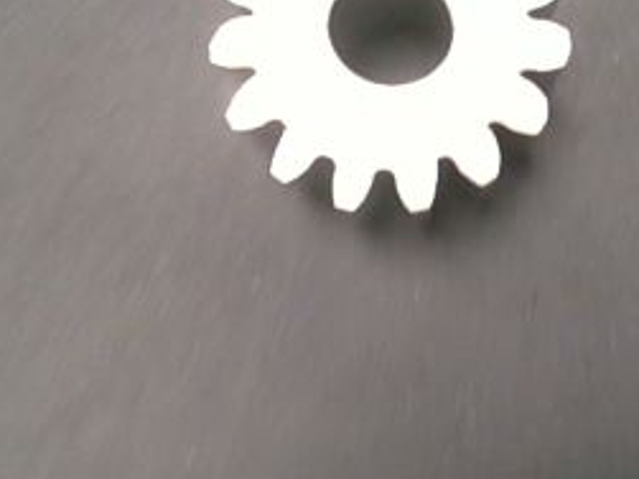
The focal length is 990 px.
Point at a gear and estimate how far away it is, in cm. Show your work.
Position in the image: (339, 115)
Endpoints: (217, 30), (566, 30)
Size in the image = 566 − 217 = 349 px
Real size ≈ 4.0 cm
Depth = focal length × real size / size in the image = 990 × 4.0 / 349 = 11.3 cm
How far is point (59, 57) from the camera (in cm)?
13.7
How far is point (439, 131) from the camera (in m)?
0.11
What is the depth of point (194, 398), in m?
0.14
